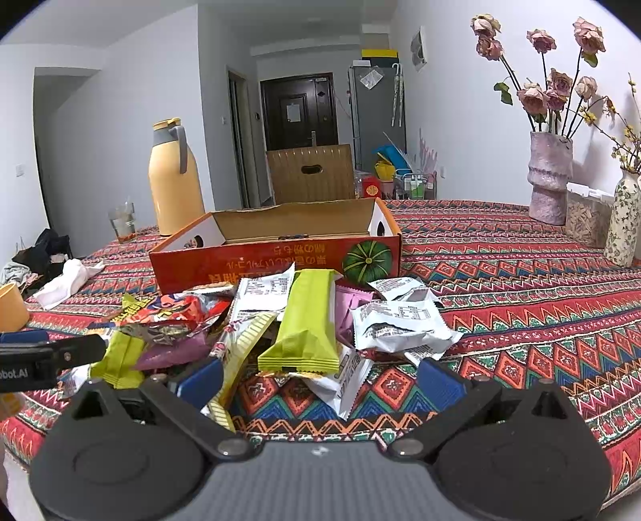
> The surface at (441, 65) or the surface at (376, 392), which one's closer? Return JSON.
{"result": "surface at (376, 392)"}
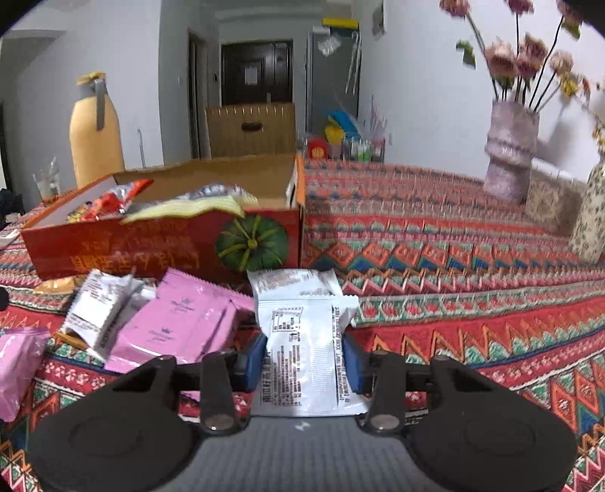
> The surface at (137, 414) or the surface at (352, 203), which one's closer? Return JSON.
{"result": "surface at (137, 414)"}
